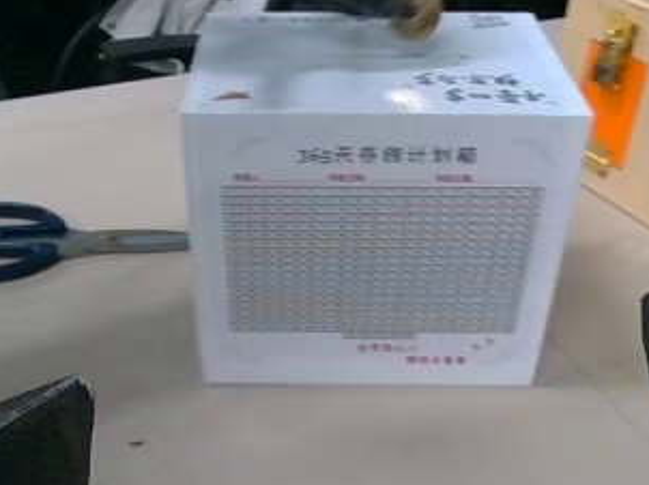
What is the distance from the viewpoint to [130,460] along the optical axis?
0.360m

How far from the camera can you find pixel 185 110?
0.336 m

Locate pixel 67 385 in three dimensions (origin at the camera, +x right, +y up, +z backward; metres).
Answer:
(-0.031, -0.017, -0.099)

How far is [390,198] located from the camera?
0.350 metres

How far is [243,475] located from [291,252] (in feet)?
0.326

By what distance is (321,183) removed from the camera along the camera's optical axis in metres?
0.350

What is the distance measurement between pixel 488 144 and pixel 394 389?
14.0 cm

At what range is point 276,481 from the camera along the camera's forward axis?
36.4cm

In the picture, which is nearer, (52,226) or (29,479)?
(29,479)

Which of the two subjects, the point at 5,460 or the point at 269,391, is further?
the point at 269,391

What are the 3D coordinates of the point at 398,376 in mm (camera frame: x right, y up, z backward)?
(34, -63, -395)

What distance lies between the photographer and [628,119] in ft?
1.715

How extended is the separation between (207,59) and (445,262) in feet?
0.433

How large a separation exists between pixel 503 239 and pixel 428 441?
105 millimetres

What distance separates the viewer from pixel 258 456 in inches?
14.74

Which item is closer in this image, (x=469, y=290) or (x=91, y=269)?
(x=469, y=290)

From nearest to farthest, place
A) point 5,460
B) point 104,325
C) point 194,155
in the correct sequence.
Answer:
point 5,460, point 194,155, point 104,325

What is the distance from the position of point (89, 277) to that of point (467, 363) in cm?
21.2

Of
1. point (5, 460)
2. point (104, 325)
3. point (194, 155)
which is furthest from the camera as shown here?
point (104, 325)

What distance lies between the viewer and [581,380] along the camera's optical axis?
1.450 feet

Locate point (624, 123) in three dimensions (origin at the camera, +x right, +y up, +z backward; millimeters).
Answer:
(178, 70, -524)

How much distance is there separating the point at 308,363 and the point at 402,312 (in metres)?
0.052

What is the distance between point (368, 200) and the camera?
1.153 ft
